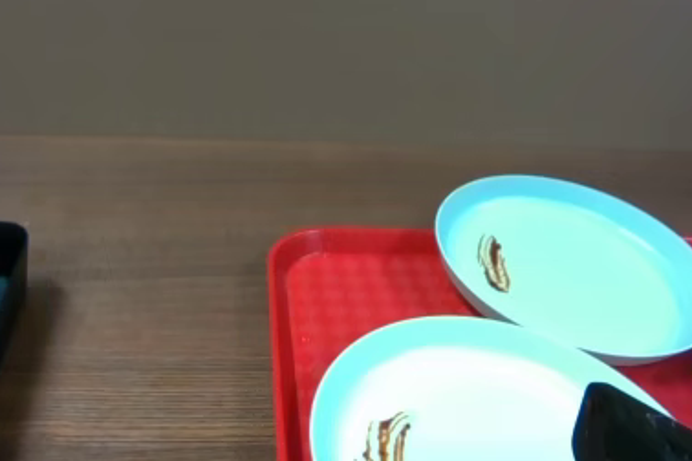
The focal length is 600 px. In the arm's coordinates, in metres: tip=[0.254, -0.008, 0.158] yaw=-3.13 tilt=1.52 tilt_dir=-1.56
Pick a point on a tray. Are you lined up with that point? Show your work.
Tray: at (356, 277)
Where the gripper would land, going straight down: below the image
Error right in the image ≈ 0.060 m
Error up in the image ≈ 0.260 m
Image right, in the arm's axes = (cos(yaw), sin(yaw)) = (cos(-3.13), sin(-3.13)) = (-1.000, -0.012)
Image up, in the arm's axes = (-sin(yaw), cos(yaw)) = (0.012, -1.000)
Move = error right * image right + error up * image up = 0.060 * (-1.000, -0.012) + 0.260 * (0.012, -1.000) = (-0.057, -0.261) m
Goal = tip + move = (0.254, -0.008) + (-0.057, -0.261) = (0.197, -0.269) m
Distance to move = sqrt((-0.057)^2 + (-0.261)^2) = 0.267 m
Lined up (within 0.02 m)? 0.267 >= 0.02, so no
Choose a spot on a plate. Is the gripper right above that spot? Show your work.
Plate: at (566, 262)
Where the gripper would land, going straight down: below the image
Error right in the image ≈ 0.211 m
Error up in the image ≈ 0.282 m
Image right, in the arm's axes = (cos(yaw), sin(yaw)) = (cos(-3.13), sin(-3.13)) = (-1.000, -0.012)
Image up, in the arm's axes = (-sin(yaw), cos(yaw)) = (0.012, -1.000)
Move = error right * image right + error up * image up = 0.211 * (-1.000, -0.012) + 0.282 * (0.012, -1.000) = (-0.208, -0.285) m
Goal = tip + move = (0.254, -0.008) + (-0.208, -0.285) = (0.046, -0.293) m
Distance to move = sqrt((-0.208)^2 + (-0.285)^2) = 0.353 m
Lined up (within 0.02 m)? 0.353 >= 0.02, so no
